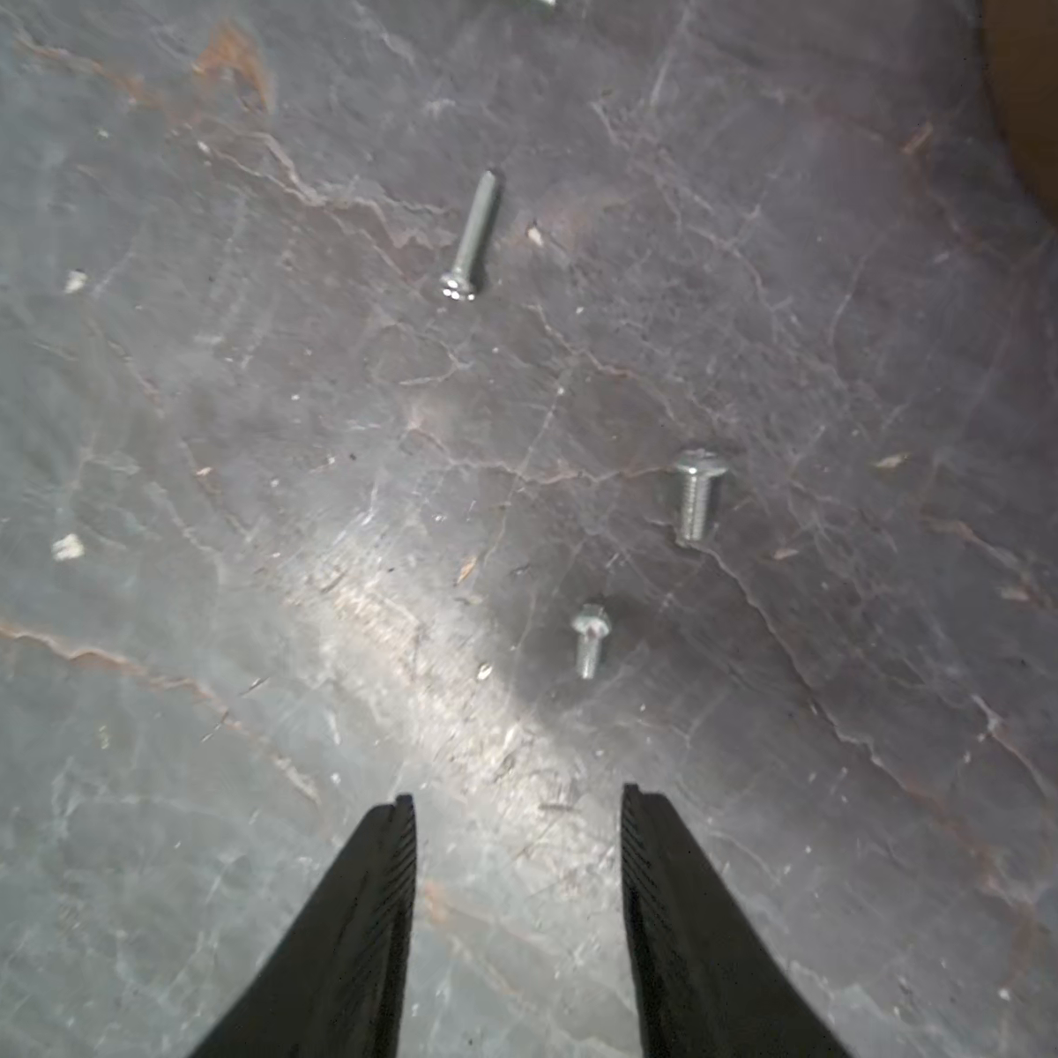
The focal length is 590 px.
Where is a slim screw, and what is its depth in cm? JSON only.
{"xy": [592, 626], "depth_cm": 12.5}
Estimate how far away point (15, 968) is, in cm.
16.0
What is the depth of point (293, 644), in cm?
13.7
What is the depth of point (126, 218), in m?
0.131
